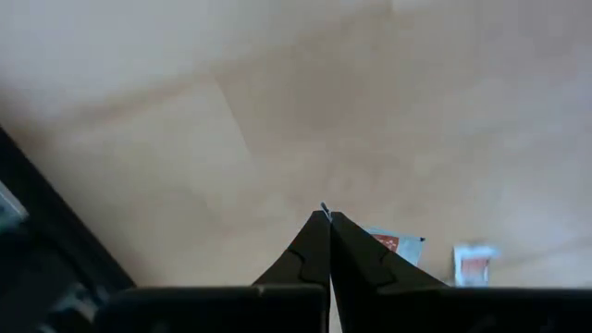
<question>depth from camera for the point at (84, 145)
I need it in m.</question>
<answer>approximately 0.163 meters</answer>
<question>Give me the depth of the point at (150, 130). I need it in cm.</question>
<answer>approximately 16.1 centimeters</answer>
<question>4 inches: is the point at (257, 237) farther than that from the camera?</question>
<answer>yep</answer>
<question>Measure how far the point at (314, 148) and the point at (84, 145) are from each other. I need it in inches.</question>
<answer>approximately 5.0 inches</answer>
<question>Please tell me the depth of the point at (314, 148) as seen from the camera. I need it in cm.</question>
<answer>approximately 16.8 centimeters</answer>
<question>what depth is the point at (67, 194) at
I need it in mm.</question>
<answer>approximately 177 millimeters</answer>
